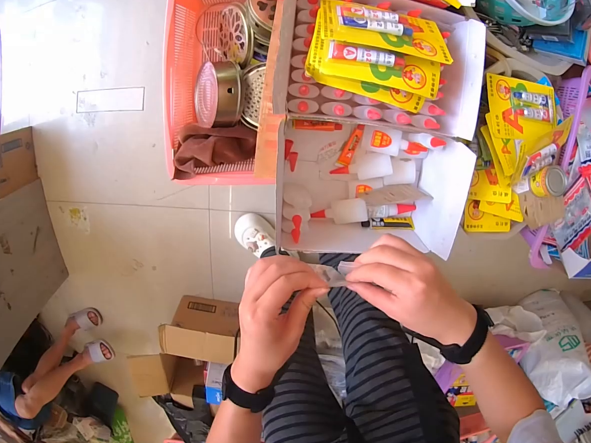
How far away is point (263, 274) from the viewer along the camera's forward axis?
27.3cm

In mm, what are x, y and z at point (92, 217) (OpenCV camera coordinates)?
(-784, -19, 993)

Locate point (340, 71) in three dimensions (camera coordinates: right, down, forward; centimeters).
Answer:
(4.8, -16.9, 31.4)

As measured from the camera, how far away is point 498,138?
365 millimetres

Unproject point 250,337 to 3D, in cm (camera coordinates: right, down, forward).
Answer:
(-4.1, 10.2, 25.7)

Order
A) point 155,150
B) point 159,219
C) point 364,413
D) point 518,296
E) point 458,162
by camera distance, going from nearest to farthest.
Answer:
point 458,162, point 364,413, point 155,150, point 159,219, point 518,296

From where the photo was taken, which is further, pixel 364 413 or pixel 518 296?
pixel 518 296

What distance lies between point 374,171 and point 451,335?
0.291 metres

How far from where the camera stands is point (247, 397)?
27.2 cm

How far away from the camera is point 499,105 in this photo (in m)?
0.357

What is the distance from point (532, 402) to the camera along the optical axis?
0.748 feet

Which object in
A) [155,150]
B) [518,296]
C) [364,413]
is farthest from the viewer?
[518,296]

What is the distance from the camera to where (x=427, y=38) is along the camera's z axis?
0.309 metres

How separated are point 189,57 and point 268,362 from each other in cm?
62.7

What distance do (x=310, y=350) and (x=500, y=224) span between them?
46.3 centimetres

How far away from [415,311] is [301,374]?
403mm

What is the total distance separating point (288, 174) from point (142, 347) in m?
1.283

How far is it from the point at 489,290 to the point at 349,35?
4.614ft

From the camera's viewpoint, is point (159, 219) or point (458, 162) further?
point (159, 219)

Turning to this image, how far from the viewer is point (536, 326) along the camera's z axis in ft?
3.374

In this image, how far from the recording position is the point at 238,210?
1.006 metres

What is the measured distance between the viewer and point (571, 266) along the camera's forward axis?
43.7cm

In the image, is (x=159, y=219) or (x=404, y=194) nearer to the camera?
(x=404, y=194)
